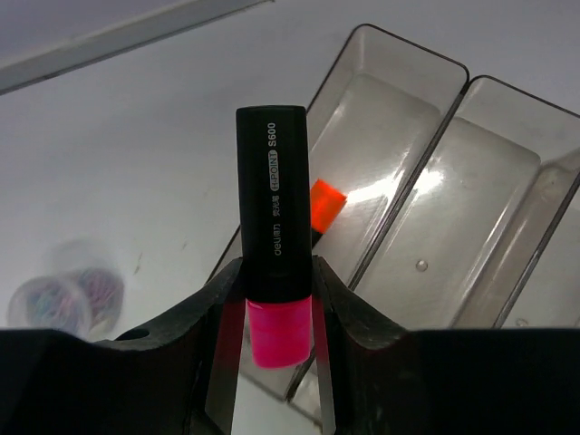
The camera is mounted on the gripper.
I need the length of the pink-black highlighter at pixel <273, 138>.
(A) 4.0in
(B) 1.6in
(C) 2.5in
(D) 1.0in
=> (A)
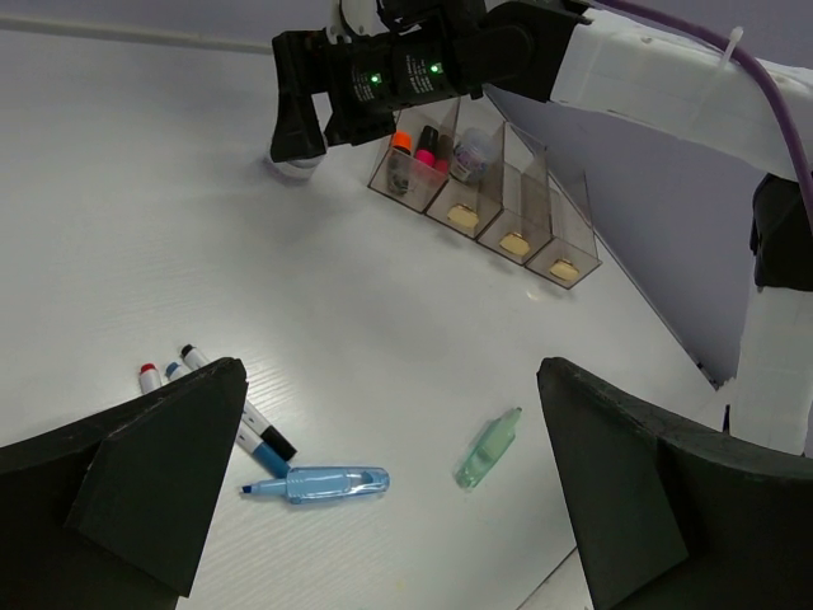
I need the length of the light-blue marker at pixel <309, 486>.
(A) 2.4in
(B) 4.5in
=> (B)
